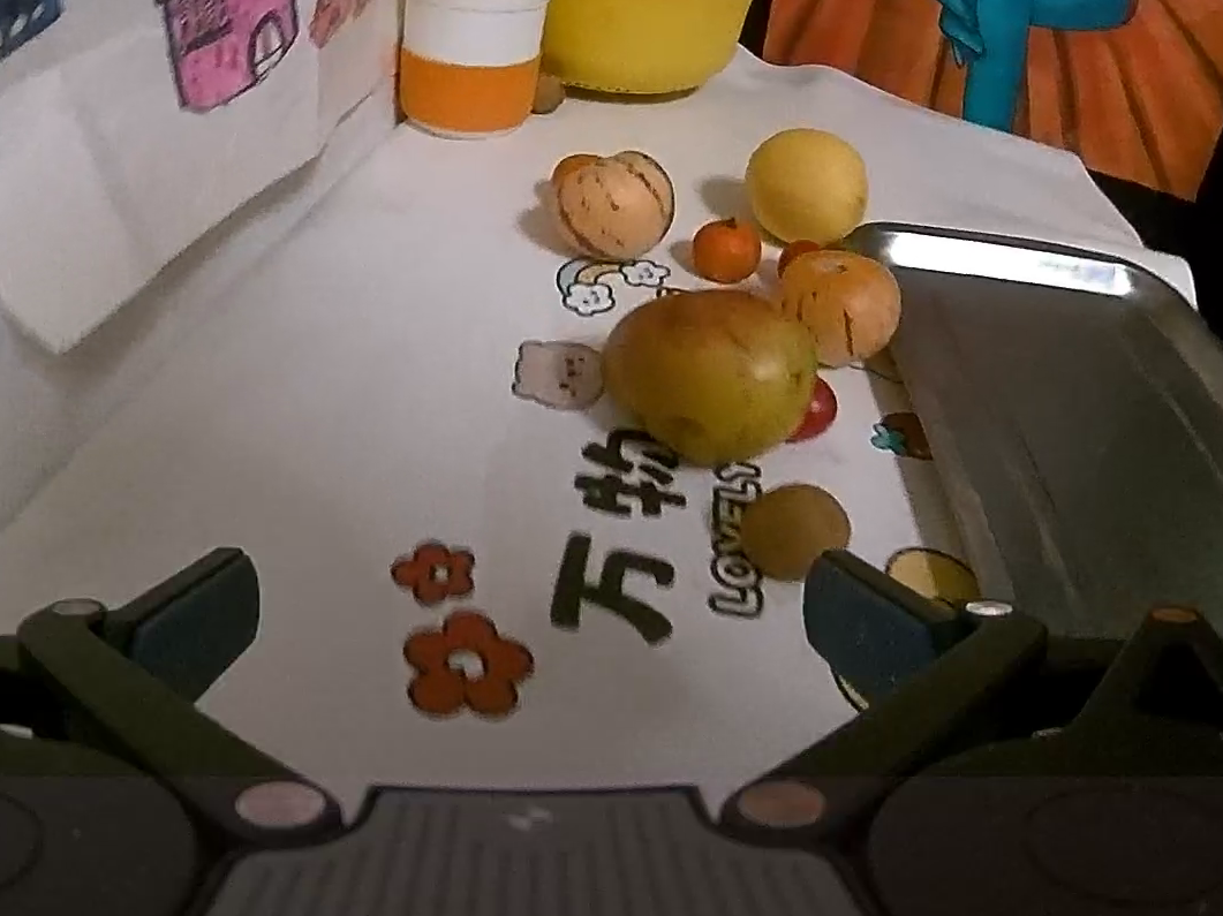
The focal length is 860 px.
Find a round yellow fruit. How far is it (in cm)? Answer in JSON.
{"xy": [807, 186], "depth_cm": 36.3}
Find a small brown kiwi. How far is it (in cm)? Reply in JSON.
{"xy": [795, 528], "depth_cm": 21.5}
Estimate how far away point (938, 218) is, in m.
0.442
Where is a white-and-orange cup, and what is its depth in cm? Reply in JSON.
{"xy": [473, 36], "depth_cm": 42.3}
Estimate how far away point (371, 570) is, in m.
0.213
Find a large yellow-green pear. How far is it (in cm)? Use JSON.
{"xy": [709, 372], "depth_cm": 23.0}
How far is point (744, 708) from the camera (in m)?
0.187
